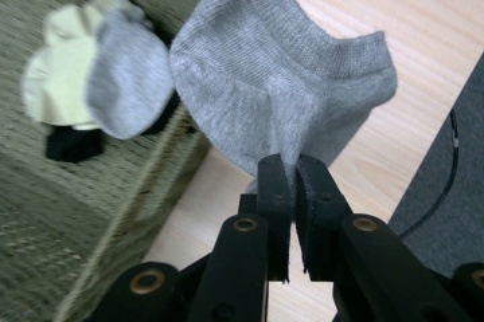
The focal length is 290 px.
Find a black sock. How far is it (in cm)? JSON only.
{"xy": [73, 144], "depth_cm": 26.1}
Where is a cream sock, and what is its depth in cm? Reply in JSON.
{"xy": [59, 74], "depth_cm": 26.5}
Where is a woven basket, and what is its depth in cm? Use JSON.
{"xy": [59, 222], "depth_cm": 29.6}
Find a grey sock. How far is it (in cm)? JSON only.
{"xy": [281, 101], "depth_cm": 12.4}
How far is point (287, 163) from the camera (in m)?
0.116
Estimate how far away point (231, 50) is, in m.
0.119
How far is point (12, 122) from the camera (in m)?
0.298
